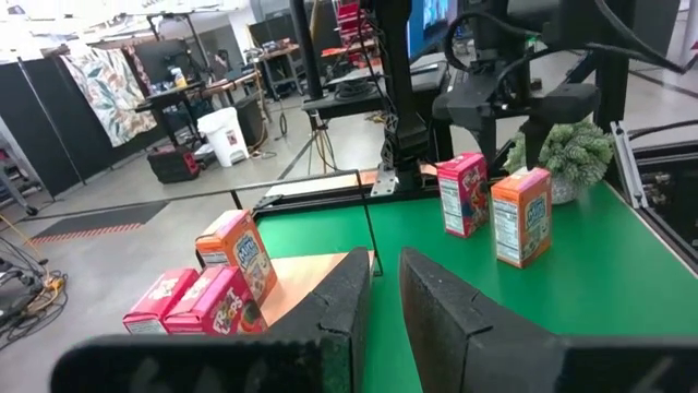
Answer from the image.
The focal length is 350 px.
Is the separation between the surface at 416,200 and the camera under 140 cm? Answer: yes
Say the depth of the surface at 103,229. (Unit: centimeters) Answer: 348 cm
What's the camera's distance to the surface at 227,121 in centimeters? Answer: 427 cm
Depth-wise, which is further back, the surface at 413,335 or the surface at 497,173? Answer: the surface at 497,173
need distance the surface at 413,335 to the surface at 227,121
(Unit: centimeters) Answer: 456 cm
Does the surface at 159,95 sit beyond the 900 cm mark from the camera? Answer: no
